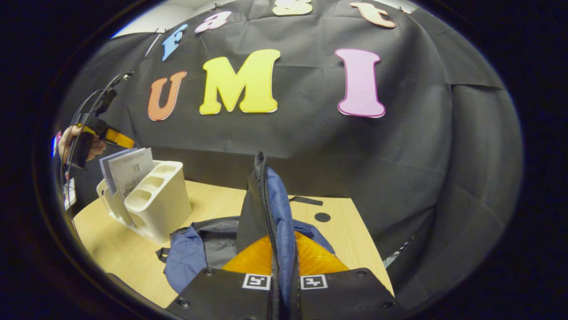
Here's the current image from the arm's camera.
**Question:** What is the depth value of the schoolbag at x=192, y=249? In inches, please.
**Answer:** 11.0 inches

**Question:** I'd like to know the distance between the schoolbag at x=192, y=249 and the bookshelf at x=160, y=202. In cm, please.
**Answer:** 15.5 centimeters

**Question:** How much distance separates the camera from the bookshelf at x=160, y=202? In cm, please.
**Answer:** 30.4 centimeters

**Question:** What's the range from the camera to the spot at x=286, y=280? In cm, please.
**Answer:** 6.6 centimeters

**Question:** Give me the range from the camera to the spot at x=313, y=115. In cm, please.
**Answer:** 52.1 centimeters

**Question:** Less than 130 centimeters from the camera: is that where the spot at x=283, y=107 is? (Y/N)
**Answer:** Y

